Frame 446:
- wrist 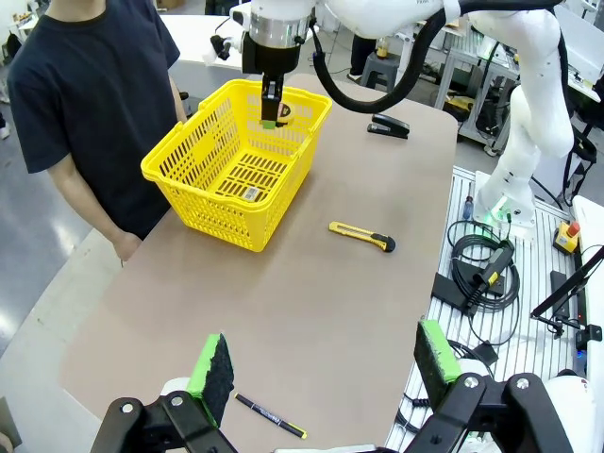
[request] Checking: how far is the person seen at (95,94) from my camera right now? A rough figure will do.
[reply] Around 56 centimetres
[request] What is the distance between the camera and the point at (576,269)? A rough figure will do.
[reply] Around 82 centimetres
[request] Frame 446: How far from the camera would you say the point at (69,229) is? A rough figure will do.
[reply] Around 182 centimetres
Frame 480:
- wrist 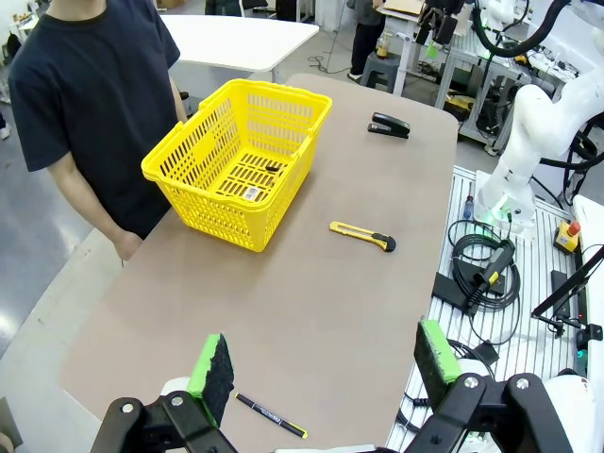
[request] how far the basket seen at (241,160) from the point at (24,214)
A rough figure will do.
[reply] Around 211 centimetres
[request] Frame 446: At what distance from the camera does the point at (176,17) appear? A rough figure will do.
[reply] Around 168 centimetres
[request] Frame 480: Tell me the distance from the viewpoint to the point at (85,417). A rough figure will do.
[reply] Around 116 centimetres
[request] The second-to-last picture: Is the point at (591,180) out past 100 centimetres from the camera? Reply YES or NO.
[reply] YES
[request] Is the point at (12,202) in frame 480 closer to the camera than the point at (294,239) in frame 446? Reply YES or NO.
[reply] NO
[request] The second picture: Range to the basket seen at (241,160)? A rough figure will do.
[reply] Around 84 centimetres
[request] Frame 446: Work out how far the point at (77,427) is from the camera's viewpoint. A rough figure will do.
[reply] Around 112 centimetres
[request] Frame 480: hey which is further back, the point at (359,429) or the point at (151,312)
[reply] The point at (151,312)
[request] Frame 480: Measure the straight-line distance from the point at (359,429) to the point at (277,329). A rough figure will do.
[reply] Around 23 centimetres
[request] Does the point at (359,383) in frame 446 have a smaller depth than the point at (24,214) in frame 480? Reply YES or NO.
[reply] YES
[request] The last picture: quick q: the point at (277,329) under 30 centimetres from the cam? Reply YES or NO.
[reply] NO
